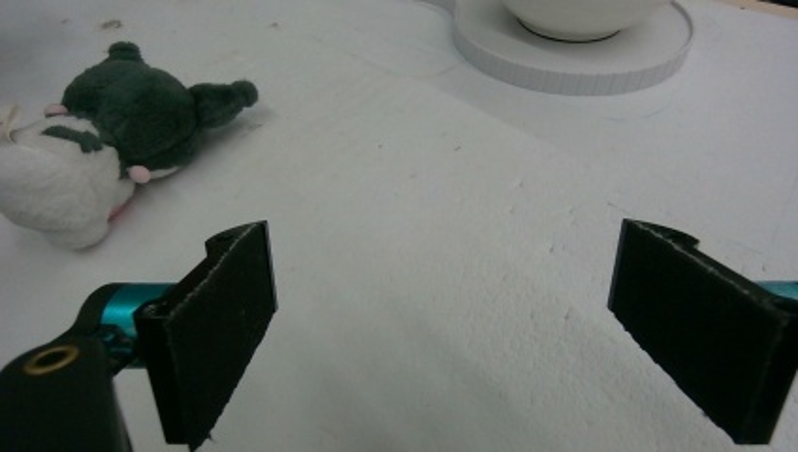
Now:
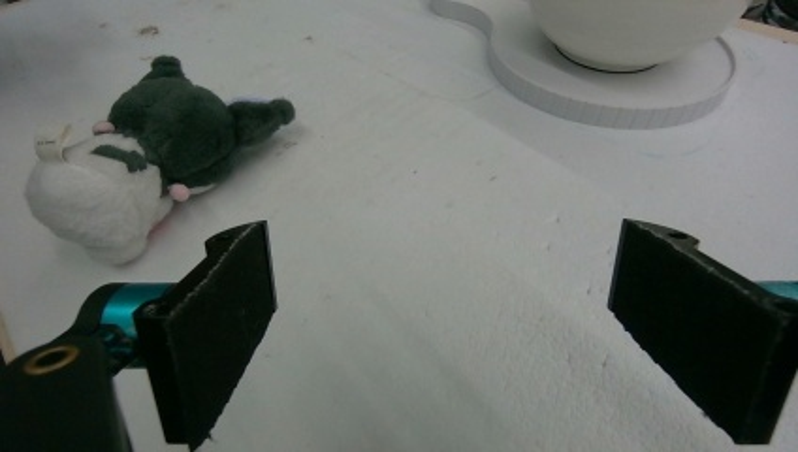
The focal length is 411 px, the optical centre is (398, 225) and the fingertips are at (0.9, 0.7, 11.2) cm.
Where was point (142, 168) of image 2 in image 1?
[96, 149]
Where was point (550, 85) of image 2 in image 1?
[514, 57]
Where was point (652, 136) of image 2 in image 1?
[613, 101]
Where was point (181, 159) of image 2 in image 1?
[139, 140]
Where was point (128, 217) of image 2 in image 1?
[84, 198]
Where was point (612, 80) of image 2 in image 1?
[574, 49]
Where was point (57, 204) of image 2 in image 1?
[7, 186]
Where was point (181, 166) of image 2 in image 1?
[140, 147]
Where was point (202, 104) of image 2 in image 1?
[158, 85]
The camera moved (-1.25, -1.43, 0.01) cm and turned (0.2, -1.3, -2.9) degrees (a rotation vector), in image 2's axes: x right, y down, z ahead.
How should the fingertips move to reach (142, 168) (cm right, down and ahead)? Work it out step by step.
Match in image 1: (96, 149)
Lens distortion: small
Without the rotation = (96, 149) rotated by (-0.2, 1.3, 2.9) degrees = (114, 137)
Parallax in y = 137 − 168 = -31 px
Pixels from centre = 137 − 225 = -88 px
Depth = (focal length × move down − pixels from centre × move ahead) / parallax = (411 × (-1.43) − (-88) × 0.01) / (-31) = (-587.73 − (-0.88)) / (-31) = -586.85 / (-31) = 18.9 cm
Right of the camera = (x − centre x) × depth / focal length = (142 − 398) × 18.9 / 411 = -11.8 cm
Down from the camera = (y − centre y) × depth / focal length = (168 − 225) × 18.9 / 411 = -2.6 cm
From the fingertips = (right, down, depth) − fingertips = (-11.8, -2.6, 18.9) − (0.9, 0.7, 11.2) = (-12.7, -3.3, 7.7) cm
Is that point where the fingertips would close? no
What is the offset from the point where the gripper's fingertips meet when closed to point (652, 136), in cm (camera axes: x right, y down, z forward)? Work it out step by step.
Match in image 1: (613, 101)
Lens distortion: small
Without the rotation = (613, 101) rotated by (-0.2, 1.3, 2.9) degrees = (631, 112)
Parallax in y = 112 − 136 = -24 px
Pixels from centre = 112 − 225 = -113 px
Depth = (focal length × move down − pixels from centre × move ahead) / parallax = (411 × (-1.43) − (-113) × 0.01) / (-24) = (-587.73 − (-1.13)) / (-24) = -586.6 / (-24) = 24.4 cm
Right of the camera ≈ 15.2 cm
Down from the camera ≈ -5.4 cm
From the fingertips = (right, down, depth) − fingertips = (15.2, -5.4, 24.4) − (0.9, 0.7, 11.2) = (14.3, -6.1, 13.2) cm
Is that point where the fingertips would close? no
